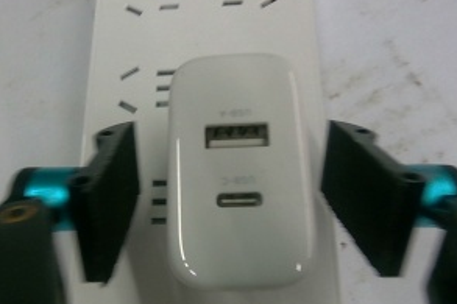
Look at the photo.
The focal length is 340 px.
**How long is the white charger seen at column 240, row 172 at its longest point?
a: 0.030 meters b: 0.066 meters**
b: 0.066 meters

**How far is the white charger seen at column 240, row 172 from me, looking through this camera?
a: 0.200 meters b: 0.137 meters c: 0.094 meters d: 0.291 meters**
c: 0.094 meters

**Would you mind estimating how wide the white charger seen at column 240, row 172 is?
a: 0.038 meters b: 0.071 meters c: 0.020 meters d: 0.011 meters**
a: 0.038 meters

